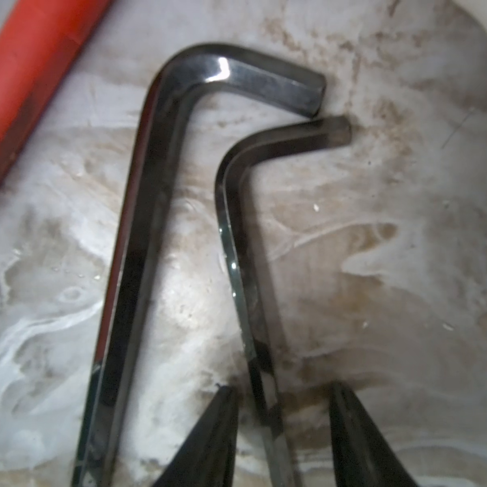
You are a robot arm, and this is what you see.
the hex key seen at (207, 68) offset left or right of the gripper (inches; use signs: + is right): -0.9
viewer distance to the hex key seen at (207, 68) (inches): 3.0
Wrist camera up/down from the tool axis toward the hex key seen at (207, 68): up
